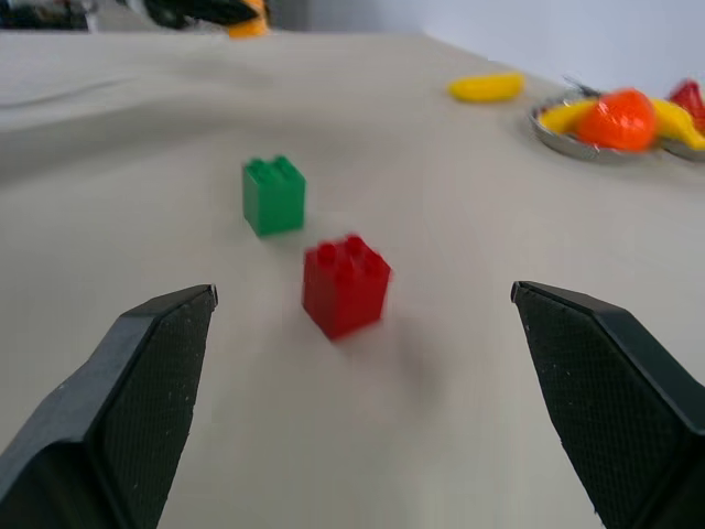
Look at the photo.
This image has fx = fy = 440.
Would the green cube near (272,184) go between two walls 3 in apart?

Yes

